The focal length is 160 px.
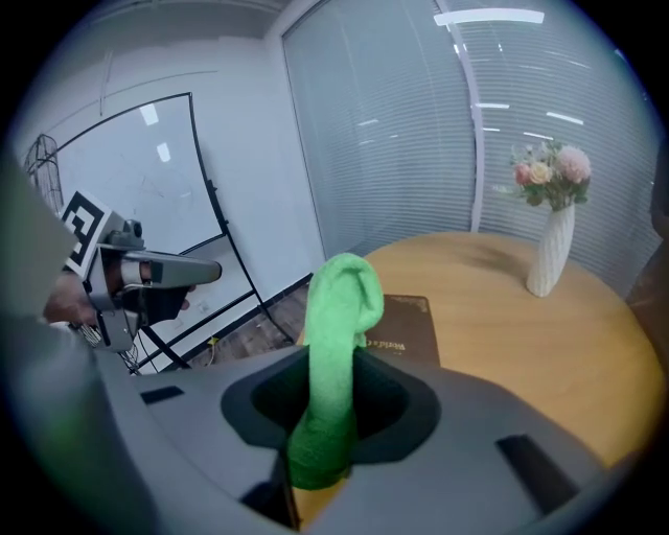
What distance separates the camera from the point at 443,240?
1.536 feet

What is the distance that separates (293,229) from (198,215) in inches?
31.39

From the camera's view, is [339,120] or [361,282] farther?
[339,120]

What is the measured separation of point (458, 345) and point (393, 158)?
81.2cm

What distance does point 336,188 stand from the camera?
0.987 meters

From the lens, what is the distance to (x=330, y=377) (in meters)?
0.079

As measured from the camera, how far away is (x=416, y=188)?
65.7 cm

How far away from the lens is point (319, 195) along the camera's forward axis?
3.675ft

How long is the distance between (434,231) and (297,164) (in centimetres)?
107.3

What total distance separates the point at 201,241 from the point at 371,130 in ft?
3.660

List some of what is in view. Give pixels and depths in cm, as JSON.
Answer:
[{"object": "cloth", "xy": [336, 345], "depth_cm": 8.8}, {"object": "book", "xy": [409, 326], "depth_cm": 17.6}]

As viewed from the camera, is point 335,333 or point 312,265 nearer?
point 335,333

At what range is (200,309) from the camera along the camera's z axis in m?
0.965

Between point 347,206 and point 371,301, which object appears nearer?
point 371,301

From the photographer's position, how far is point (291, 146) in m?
1.028

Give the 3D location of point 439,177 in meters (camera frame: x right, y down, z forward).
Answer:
(0.455, -0.397, 0.563)

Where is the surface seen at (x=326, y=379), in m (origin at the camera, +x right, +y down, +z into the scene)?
(-0.005, 0.065, 0.080)

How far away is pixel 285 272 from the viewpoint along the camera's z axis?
146.8cm
